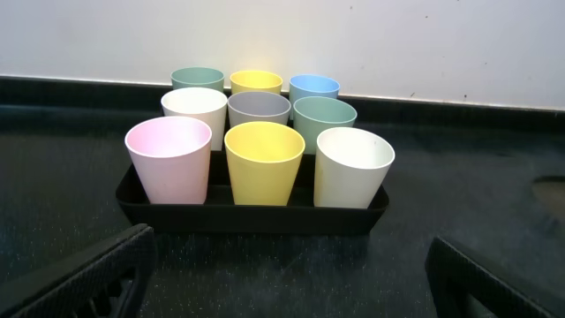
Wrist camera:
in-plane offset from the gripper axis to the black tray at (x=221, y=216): 6 centimetres to the left and 9 centimetres down
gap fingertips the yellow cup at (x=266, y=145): 21 centimetres
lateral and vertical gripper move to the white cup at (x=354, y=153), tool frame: 7 centimetres to the right and 6 centimetres down
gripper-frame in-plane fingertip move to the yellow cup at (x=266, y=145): 2 centimetres to the left and 5 centimetres down
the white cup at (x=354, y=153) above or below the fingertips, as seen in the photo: above
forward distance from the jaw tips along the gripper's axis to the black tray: 14 centimetres
